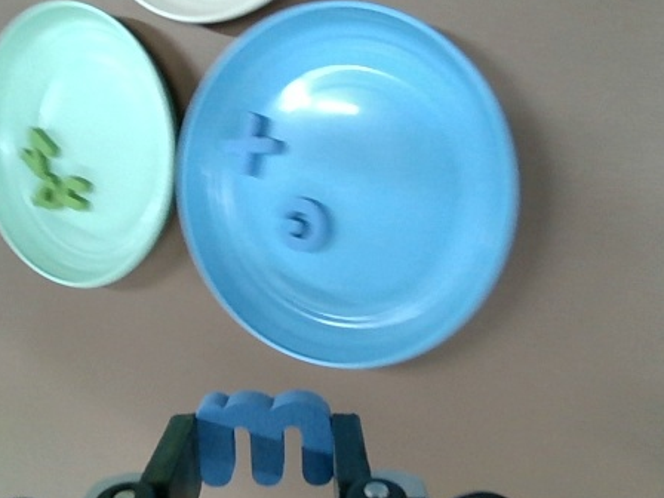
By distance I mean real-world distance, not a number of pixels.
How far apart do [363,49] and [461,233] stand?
4.38 inches

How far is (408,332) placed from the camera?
1.018 feet

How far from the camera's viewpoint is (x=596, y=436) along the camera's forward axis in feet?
0.971

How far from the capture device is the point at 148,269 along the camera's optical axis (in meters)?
0.410

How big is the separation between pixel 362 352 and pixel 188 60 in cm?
21.6

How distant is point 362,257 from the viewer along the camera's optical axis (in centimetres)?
33.0

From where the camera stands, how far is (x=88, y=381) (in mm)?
458

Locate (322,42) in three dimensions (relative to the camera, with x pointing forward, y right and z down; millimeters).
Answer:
(315, -6, -115)

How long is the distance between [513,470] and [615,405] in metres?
0.066

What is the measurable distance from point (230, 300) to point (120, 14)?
0.702ft

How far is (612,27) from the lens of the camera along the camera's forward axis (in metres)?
0.264

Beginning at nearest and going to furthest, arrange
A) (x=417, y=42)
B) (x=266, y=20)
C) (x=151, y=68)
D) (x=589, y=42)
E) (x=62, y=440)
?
(x=589, y=42)
(x=417, y=42)
(x=266, y=20)
(x=151, y=68)
(x=62, y=440)

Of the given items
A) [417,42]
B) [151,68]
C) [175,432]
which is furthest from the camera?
[151,68]

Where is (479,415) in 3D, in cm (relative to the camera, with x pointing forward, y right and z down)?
(32.1, 8.0, 9.1)

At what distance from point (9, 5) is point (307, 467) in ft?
1.471

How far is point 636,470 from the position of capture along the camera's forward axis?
11.44 inches

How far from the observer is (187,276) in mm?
395

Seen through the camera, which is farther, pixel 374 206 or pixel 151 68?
pixel 151 68

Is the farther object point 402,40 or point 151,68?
point 151,68

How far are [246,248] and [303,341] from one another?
0.069 m

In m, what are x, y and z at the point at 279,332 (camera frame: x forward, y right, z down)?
(0.347, -0.032, 0.050)

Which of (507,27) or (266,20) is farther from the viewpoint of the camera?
(266,20)

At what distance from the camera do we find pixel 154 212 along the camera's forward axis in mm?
378
